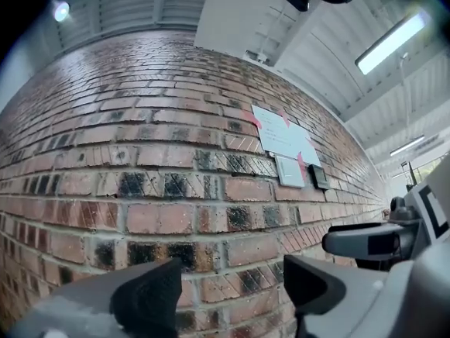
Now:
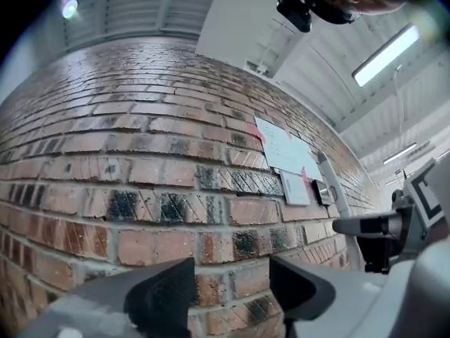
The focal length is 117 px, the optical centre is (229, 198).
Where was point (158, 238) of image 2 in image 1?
[162, 210]
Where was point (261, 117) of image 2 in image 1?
[258, 105]
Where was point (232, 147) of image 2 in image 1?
[228, 133]
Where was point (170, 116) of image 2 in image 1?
[172, 108]
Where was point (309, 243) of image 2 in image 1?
[303, 222]
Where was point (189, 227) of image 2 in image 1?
[188, 201]
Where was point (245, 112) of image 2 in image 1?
[243, 100]
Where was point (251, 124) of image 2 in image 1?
[248, 112]
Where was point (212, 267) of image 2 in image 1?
[207, 235]
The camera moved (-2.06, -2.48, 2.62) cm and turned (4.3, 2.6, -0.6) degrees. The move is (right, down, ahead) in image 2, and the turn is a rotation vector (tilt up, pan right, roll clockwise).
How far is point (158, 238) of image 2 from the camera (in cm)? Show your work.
Same point in image 1: (162, 210)
Lens distortion: too large to triangulate
Depth by eye ~ 14.6 cm
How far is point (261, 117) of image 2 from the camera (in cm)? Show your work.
Same point in image 1: (258, 105)
Lens distortion: too large to triangulate
Depth by eye ~ 37.1 cm
